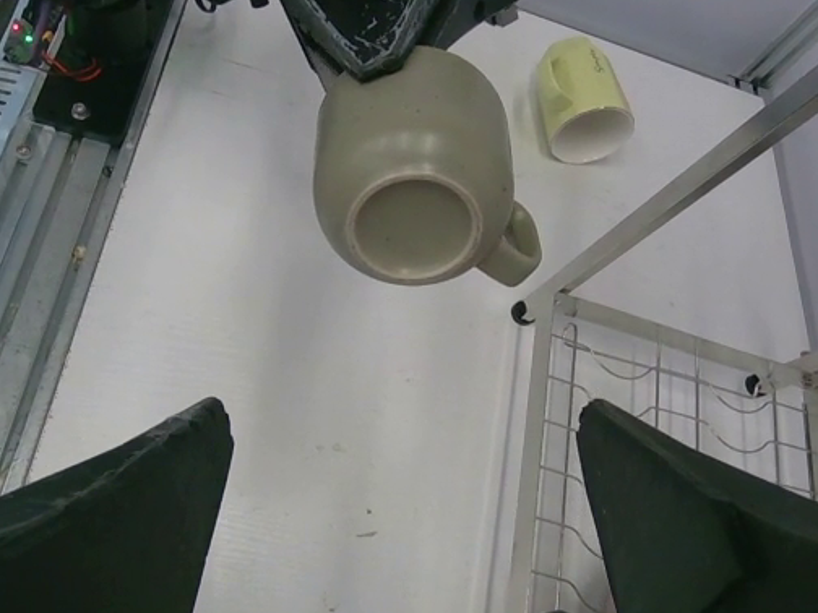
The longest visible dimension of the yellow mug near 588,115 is 4.8in.
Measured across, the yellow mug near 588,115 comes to 3.1in.
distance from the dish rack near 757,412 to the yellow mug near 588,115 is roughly 13.4in
